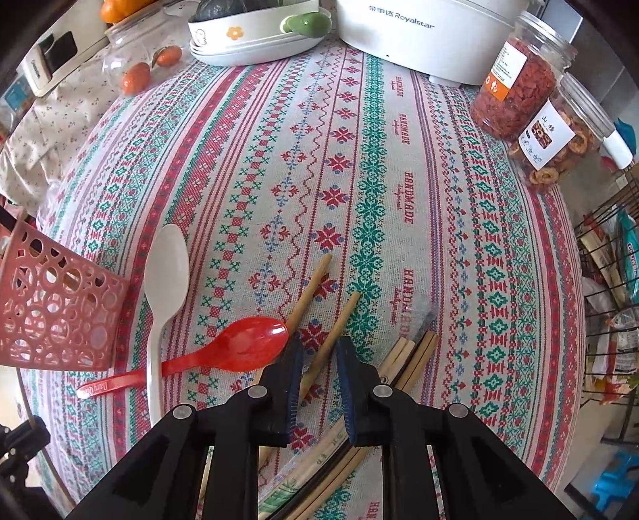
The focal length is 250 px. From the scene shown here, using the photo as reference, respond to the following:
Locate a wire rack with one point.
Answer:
[609, 283]

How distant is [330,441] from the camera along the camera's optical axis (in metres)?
0.101

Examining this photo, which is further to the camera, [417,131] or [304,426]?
[417,131]

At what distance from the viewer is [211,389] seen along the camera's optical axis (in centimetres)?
11.3

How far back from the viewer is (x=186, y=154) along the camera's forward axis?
0.544 ft

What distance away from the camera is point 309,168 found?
0.522 ft

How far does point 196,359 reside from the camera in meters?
0.117

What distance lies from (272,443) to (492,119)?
0.286 metres

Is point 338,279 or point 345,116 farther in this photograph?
point 345,116

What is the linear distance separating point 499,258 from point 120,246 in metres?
0.273

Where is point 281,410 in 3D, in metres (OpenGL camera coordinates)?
(-0.012, -0.047, -0.068)

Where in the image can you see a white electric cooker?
(420, 33)

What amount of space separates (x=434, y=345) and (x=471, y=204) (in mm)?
105

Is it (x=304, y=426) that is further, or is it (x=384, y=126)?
(x=384, y=126)

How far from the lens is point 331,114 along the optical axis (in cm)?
17.8

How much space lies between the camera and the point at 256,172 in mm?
158

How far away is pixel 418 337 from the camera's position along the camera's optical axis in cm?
12.4

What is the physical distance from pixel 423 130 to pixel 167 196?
209 mm

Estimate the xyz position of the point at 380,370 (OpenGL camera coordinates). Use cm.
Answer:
(3.2, -5.7, -11.7)
